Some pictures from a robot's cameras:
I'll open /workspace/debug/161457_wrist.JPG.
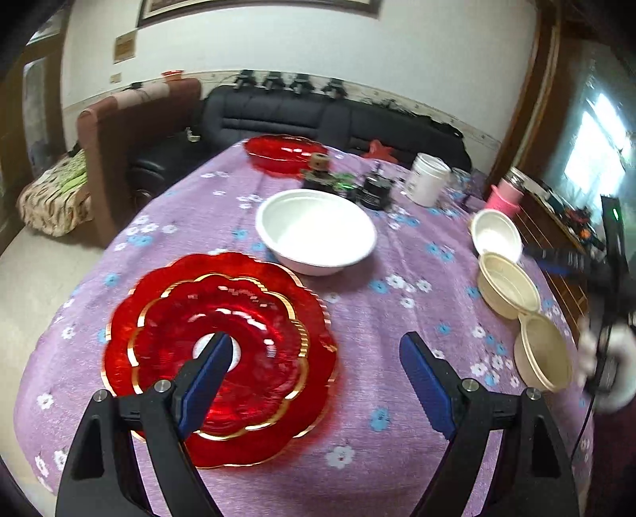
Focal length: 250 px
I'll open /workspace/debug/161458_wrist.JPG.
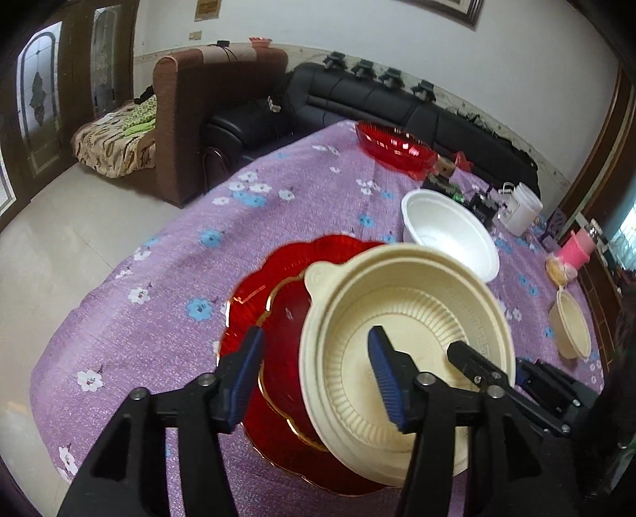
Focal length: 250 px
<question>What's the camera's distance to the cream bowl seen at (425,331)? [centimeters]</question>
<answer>approximately 16.4 cm</answer>
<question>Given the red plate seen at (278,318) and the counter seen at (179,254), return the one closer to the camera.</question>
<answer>the red plate</answer>
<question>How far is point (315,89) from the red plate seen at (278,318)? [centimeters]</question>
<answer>approximately 152.2 cm</answer>
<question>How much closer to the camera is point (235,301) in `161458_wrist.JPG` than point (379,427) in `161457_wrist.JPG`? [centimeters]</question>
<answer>3.3 cm</answer>
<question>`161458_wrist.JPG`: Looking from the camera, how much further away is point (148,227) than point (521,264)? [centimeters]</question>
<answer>approximately 80.1 cm</answer>
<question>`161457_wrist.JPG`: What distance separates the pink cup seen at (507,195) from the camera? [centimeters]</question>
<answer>approximately 43.4 cm</answer>
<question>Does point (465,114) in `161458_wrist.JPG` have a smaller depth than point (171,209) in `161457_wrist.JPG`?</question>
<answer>no</answer>
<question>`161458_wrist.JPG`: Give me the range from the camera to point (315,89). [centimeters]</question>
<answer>approximately 120.4 cm</answer>
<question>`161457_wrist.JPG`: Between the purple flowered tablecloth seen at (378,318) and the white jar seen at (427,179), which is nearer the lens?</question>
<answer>the purple flowered tablecloth</answer>
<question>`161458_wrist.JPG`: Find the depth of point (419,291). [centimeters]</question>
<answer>approximately 16.7 cm</answer>
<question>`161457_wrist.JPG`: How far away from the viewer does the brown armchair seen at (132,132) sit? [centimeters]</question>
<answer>approximately 84.6 cm</answer>
